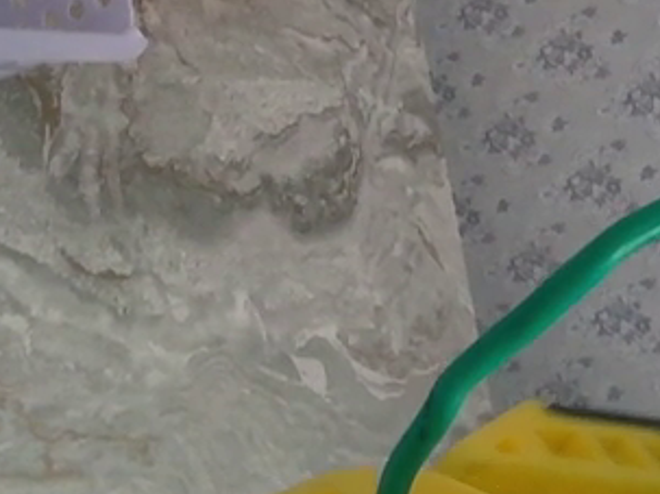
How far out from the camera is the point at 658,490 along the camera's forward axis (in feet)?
0.482

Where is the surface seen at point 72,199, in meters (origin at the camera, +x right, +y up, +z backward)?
(-0.115, 0.022, -0.390)

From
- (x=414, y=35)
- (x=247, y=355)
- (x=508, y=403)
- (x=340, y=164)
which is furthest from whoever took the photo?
(x=508, y=403)

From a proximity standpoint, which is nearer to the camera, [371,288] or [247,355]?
[247,355]

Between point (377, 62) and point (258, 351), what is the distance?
10.67 inches

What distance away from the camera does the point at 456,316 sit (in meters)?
0.672

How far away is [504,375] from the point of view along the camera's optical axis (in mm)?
764

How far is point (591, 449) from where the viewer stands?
15.2 centimetres

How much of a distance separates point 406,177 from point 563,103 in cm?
17.4

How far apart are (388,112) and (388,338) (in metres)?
0.174

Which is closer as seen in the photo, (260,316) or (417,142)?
(260,316)

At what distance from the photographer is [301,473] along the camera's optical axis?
0.487 m

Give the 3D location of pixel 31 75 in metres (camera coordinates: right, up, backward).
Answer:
(-0.133, 0.077, -0.384)

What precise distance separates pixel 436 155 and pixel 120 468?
15.50 inches

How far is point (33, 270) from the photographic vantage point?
0.368 meters

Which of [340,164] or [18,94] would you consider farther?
[340,164]

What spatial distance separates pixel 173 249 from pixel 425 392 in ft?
0.819

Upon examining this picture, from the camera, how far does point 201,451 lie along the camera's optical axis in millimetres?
427

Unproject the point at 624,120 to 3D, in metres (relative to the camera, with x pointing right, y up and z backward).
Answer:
(0.244, 0.105, -0.692)

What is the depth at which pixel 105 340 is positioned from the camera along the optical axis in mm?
392

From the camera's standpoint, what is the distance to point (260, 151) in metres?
0.508

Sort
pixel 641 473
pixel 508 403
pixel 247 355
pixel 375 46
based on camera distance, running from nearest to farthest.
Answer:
pixel 641 473 → pixel 247 355 → pixel 375 46 → pixel 508 403

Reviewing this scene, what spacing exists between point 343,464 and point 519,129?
36.1 cm
